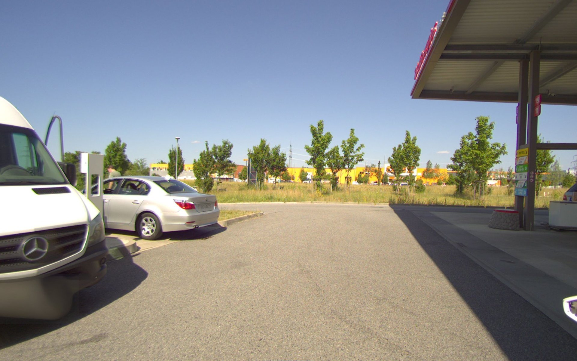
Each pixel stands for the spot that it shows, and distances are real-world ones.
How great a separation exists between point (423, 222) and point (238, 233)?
6.62 m

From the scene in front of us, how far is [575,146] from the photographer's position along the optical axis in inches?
386

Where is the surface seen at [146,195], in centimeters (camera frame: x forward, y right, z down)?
(706, -345, 28)

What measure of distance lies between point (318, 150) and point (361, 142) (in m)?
5.41

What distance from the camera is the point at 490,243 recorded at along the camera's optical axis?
7.24 meters

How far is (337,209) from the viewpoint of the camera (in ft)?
51.0

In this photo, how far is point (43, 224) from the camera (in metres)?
2.85

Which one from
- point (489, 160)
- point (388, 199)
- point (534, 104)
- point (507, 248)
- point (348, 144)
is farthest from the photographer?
point (348, 144)

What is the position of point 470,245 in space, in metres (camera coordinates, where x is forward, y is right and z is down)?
(7.06, 4.28, 1.43)

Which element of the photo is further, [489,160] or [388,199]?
[489,160]

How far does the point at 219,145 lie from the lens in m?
33.4

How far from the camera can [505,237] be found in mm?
8065

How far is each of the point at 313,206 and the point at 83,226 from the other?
14187mm

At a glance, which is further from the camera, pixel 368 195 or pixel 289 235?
pixel 368 195

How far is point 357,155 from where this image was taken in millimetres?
28113

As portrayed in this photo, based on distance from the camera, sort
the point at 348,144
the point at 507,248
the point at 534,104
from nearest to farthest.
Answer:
1. the point at 507,248
2. the point at 534,104
3. the point at 348,144

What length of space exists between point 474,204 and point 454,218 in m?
8.69

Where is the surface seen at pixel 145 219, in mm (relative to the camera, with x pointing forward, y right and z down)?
(7009, -3442, 836)

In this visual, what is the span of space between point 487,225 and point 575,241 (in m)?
2.47

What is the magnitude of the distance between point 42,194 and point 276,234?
532 centimetres

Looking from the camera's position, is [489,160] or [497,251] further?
[489,160]

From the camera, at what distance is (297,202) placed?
20.7 m

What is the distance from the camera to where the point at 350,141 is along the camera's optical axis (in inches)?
1124
